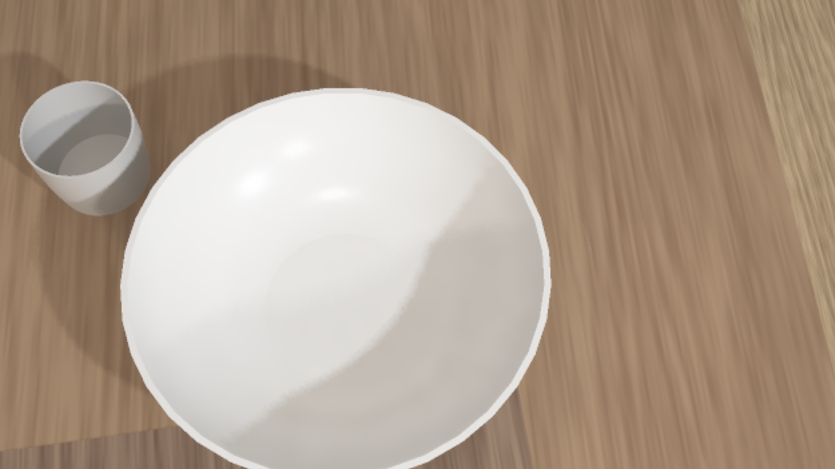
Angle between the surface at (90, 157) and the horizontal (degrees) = 0
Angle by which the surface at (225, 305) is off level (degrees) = 29
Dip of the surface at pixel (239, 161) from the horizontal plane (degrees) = 55
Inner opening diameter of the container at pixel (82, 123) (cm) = 5.2
